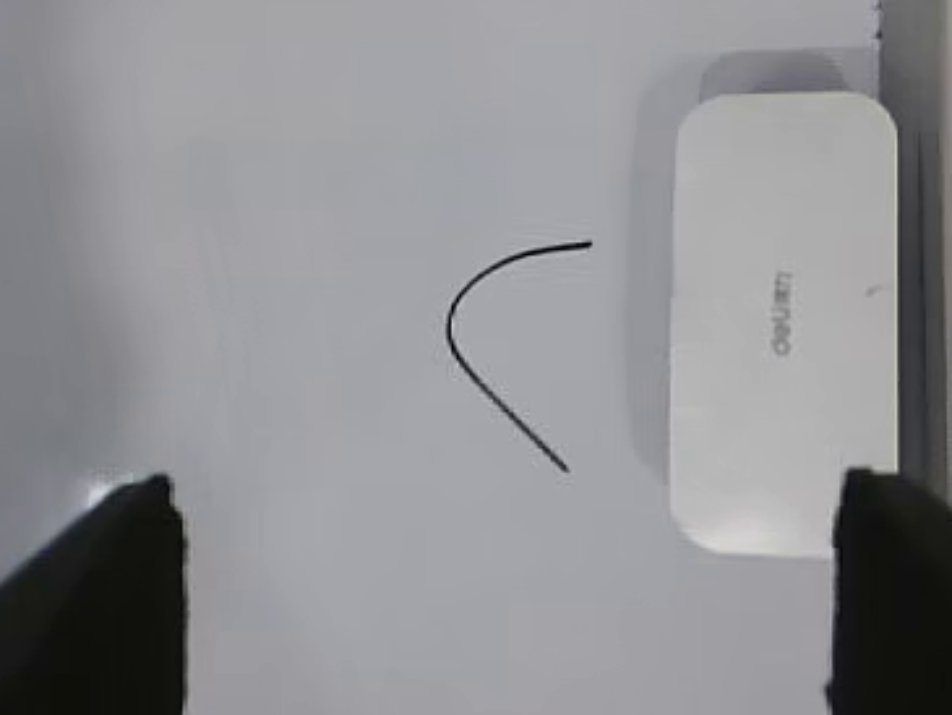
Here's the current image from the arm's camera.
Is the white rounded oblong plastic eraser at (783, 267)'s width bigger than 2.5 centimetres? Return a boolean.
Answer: True
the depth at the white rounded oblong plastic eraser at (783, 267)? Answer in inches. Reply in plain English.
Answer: Seen from the camera, the white rounded oblong plastic eraser at (783, 267) lies at a depth of 14.0 inches.
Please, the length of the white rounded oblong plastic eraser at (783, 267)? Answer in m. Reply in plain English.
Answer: Taking its longest dimension, the white rounded oblong plastic eraser at (783, 267) measures about 0.129 metres.
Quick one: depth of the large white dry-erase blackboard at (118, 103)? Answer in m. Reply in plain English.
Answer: From the lens, the large white dry-erase blackboard at (118, 103) is about 0.448 metres away.
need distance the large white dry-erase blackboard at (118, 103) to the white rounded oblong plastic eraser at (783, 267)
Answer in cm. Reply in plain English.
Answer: The 3D distance between the large white dry-erase blackboard at (118, 103) and the white rounded oblong plastic eraser at (783, 267) comes to 24.0 centimetres.
